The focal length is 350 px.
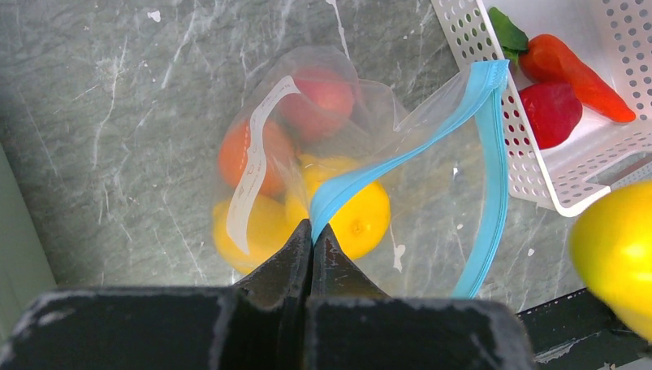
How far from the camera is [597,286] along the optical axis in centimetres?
11.9

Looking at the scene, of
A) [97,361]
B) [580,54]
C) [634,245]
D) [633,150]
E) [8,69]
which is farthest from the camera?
[580,54]

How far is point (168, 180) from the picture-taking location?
35.9cm

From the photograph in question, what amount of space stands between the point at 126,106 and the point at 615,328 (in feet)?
2.162

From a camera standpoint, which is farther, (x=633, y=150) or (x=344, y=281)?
(x=633, y=150)

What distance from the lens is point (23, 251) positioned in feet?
1.002

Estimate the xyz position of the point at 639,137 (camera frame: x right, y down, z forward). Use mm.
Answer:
(380, -57, 413)

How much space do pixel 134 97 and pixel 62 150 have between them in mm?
85

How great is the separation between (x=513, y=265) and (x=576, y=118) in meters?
0.188

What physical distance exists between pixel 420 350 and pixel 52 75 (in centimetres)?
42.1

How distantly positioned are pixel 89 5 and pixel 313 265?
0.376 metres

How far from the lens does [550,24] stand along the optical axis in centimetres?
41.1

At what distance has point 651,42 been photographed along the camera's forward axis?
37.4cm

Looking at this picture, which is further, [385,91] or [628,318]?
[385,91]

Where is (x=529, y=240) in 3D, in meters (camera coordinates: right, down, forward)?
(0.257, 0.070, 0.434)

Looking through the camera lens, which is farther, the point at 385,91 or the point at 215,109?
the point at 385,91

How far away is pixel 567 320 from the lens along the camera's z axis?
0.451m

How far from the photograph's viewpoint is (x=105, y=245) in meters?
0.354

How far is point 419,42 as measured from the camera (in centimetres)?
39.0

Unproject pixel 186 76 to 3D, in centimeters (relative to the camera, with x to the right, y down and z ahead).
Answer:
(-14.0, -10.9, 35.3)

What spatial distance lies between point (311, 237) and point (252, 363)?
0.255 feet

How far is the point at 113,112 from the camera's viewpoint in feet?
1.131

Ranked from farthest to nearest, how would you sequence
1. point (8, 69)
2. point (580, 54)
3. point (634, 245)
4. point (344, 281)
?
point (580, 54)
point (8, 69)
point (634, 245)
point (344, 281)
